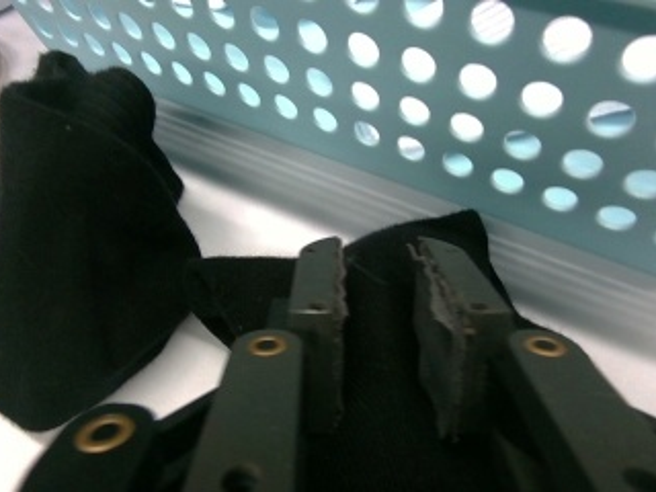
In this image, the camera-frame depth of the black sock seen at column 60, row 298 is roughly 0.115 m.
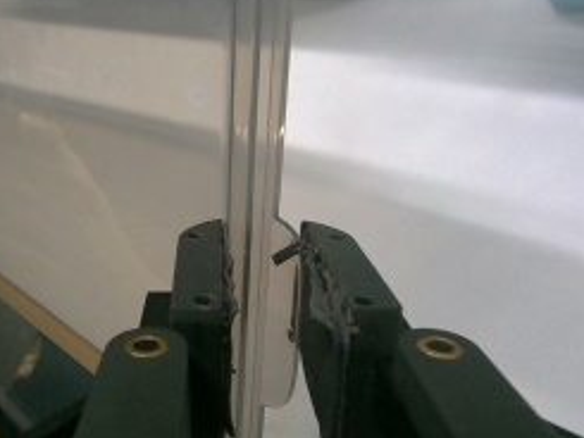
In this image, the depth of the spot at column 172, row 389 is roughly 0.060 m.
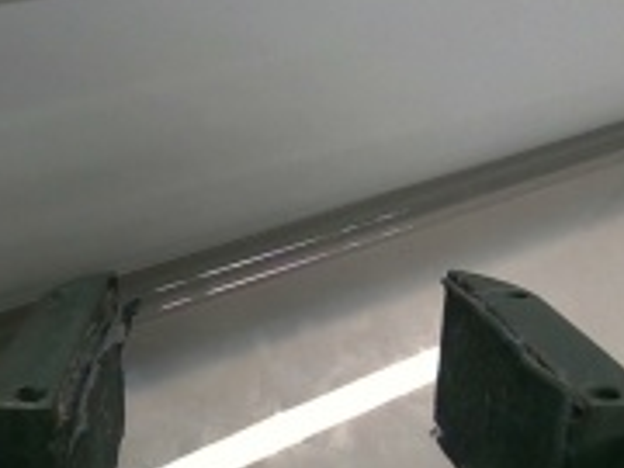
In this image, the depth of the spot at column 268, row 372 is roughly 0.144 m.
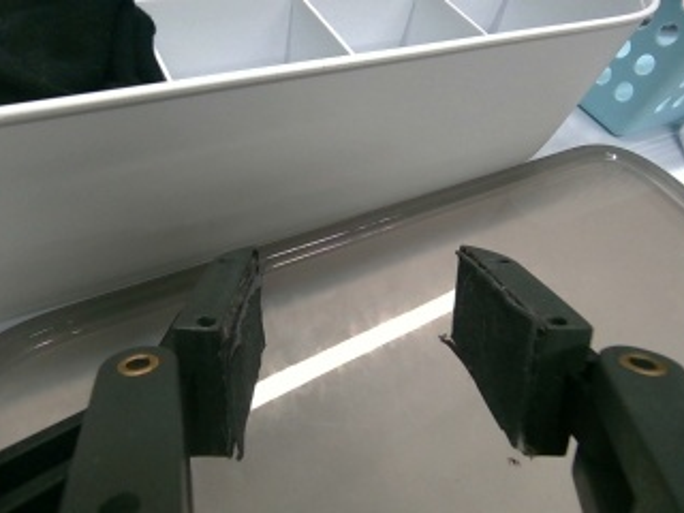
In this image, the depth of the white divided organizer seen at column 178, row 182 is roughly 0.115 m.
